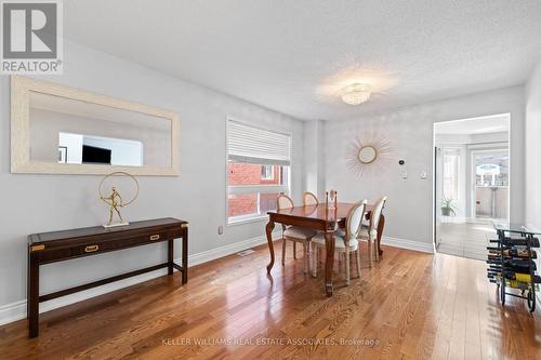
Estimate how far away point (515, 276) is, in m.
2.168
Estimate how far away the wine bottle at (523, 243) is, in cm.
222.5
